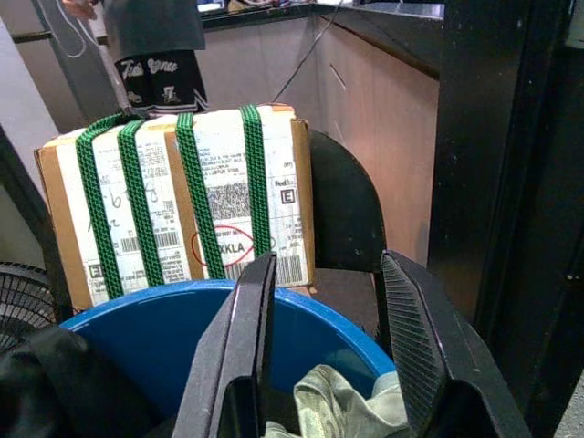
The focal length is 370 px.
Query: Less than 440 mm between the lens and the surface at 462,78?
Result: Yes.
Query: What's the depth to the surface at 45,168 (mm)?
Result: The surface at 45,168 sits about 331 mm away.
Query: Quick one: the surface at 71,407 or the surface at 146,264, which is farther out from the camera?
Result: The surface at 146,264 lies farther out.
Query: How far off is the surface at 497,192 from whoever took this picture (mm)?
Result: 177 mm, roughly.
Query: Estimate, in the real 3D scene, the distance from the surface at 45,168 to the surface at 497,192. (in mm)
Result: I'd say 354 mm.
Query: what is distance of the surface at 490,205 to the camera
(in mm)
Result: Looks like 185 mm.
